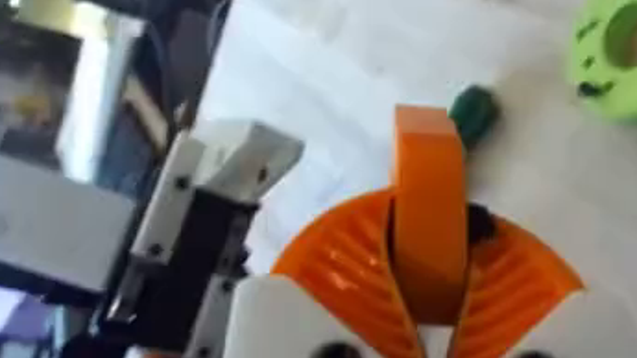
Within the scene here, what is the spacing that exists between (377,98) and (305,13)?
0.21 metres

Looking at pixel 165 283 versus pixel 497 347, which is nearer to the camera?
pixel 497 347

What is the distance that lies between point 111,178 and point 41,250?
0.84 meters

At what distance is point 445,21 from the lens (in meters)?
0.49

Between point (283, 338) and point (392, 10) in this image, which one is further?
point (392, 10)

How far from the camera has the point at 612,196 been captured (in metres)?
0.33

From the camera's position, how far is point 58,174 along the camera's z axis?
399mm

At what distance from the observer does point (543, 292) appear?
0.507 ft

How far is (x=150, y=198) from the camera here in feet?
1.27

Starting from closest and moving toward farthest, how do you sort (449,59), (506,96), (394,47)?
1. (506,96)
2. (449,59)
3. (394,47)

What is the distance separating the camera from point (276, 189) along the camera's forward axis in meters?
0.71

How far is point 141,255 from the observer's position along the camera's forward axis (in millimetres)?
374

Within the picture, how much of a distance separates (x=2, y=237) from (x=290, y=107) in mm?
368

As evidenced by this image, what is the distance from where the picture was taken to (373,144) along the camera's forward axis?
0.55m

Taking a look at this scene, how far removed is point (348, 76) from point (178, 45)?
0.86 meters

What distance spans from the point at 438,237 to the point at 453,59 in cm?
32.4

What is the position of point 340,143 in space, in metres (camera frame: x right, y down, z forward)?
(0.021, -0.032, 0.602)

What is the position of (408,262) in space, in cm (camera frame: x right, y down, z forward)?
(2.4, 2.2, 17.7)

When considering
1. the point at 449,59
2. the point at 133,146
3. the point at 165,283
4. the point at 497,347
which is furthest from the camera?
the point at 133,146

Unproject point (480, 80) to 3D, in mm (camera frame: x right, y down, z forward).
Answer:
(109, -67, 445)

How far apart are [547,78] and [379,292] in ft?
0.88

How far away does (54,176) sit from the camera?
15.68 inches
